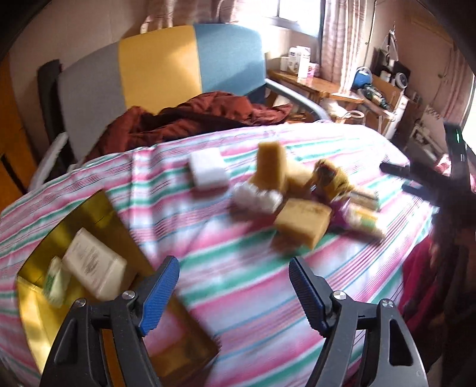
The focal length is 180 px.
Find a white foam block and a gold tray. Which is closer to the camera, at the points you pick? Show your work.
White foam block: at (207, 164), depth ≈ 32.1 cm
Gold tray: at (186, 356), depth ≈ 15.2 cm
Compare the depths: 15.2 < 32.1
Closer to the camera: gold tray
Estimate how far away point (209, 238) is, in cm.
24.9
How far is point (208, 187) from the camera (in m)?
0.301
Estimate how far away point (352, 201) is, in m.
0.299
